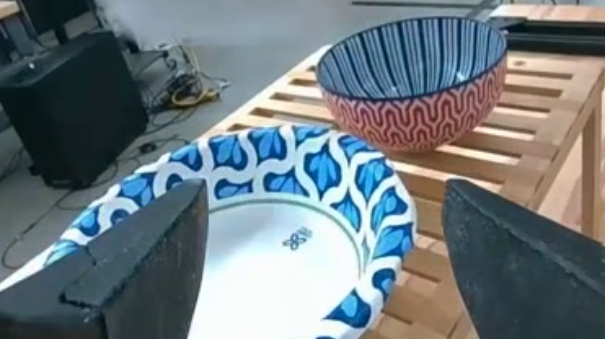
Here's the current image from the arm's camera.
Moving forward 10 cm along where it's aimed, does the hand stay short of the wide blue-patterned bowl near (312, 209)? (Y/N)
Y
